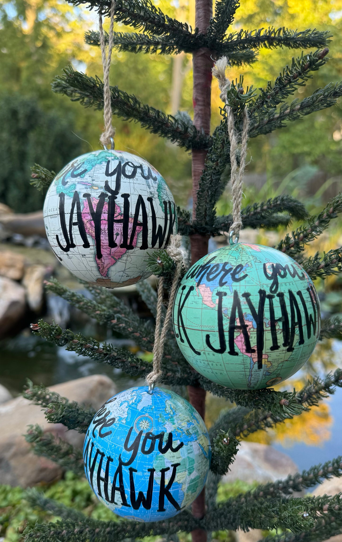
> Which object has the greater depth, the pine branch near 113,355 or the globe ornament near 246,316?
The pine branch.
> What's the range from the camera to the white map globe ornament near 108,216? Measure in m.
0.349 meters.
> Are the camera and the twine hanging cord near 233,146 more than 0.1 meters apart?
Yes.
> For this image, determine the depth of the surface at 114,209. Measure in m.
0.349 meters.
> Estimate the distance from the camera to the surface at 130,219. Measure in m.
0.352 meters.
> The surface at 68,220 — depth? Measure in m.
0.355 meters.
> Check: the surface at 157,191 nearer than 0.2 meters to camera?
No.
